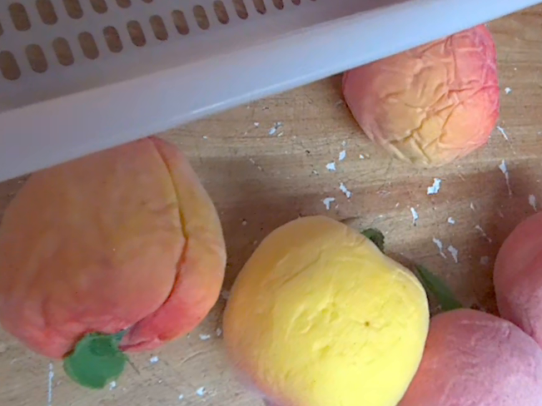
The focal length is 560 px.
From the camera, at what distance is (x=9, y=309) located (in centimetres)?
18.8

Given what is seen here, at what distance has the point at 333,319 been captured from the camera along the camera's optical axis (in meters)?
0.196

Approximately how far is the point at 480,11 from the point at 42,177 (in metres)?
0.154

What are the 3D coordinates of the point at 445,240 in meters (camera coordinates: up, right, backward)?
(-0.019, 0.097, -0.295)

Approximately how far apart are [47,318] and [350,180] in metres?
0.148

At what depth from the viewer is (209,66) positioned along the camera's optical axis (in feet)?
0.509

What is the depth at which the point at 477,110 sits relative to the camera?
0.753 ft

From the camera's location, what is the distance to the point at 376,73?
24.0cm

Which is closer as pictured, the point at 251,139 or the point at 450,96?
the point at 450,96

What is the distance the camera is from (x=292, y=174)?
0.271 m

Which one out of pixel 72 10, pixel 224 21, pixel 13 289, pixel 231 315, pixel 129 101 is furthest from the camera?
pixel 224 21

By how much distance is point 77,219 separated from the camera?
181 millimetres

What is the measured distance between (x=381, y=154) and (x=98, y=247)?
157 millimetres

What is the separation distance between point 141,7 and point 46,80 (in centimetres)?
4.8

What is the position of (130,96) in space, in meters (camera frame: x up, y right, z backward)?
(0.025, -0.033, -0.149)

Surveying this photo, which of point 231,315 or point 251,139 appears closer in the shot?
point 231,315

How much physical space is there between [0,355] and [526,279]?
0.219 metres

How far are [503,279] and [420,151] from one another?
81mm

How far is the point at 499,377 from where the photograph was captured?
0.694 feet

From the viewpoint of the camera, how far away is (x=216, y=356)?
25.2 centimetres

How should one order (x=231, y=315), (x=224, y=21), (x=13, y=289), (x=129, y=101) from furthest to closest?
(x=224, y=21), (x=231, y=315), (x=13, y=289), (x=129, y=101)

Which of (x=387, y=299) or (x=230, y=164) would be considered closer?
(x=387, y=299)

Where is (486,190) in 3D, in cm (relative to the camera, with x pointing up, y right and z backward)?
(0.7, 12.6, -30.7)
